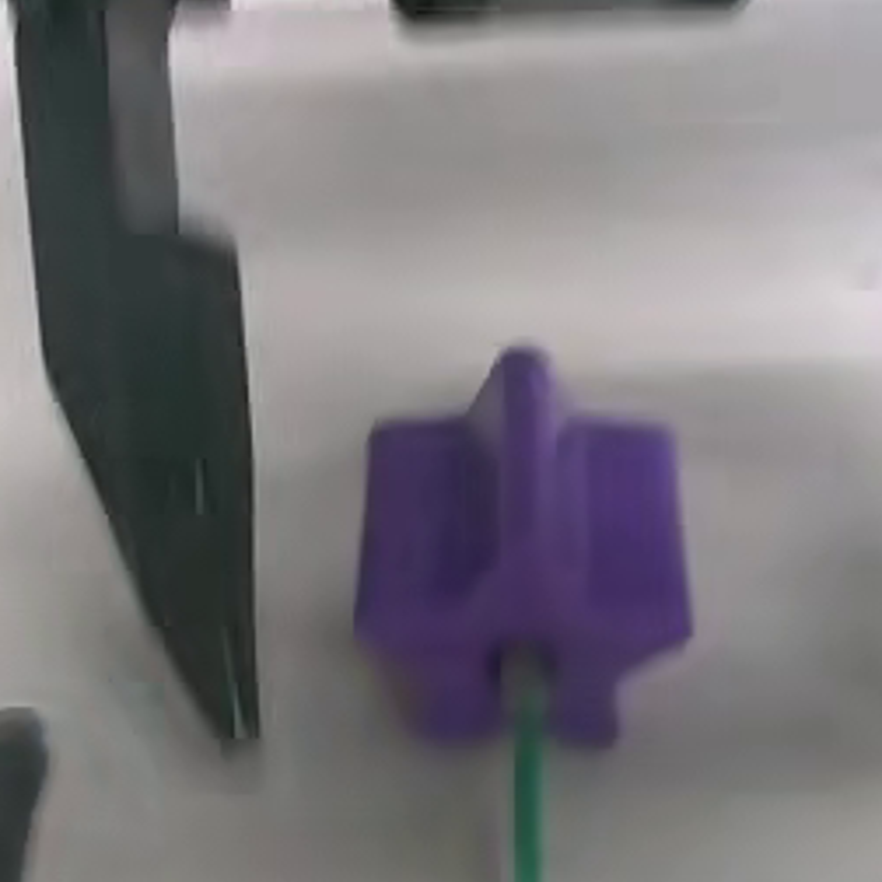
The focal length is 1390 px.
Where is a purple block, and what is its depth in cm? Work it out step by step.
Location: (523, 523)
Endpoints: (366, 541), (681, 548)
Apparent size = √((681 − 366)² + (548 − 541)²) = 315 px
Real size ≈ 3.1 cm
Depth = focal length × real size ÷ apparent size = 1390 × 3.1 ÷ 315 = 13.7 cm
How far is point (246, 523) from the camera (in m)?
0.136
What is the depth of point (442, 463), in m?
0.143
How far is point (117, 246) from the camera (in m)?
0.125
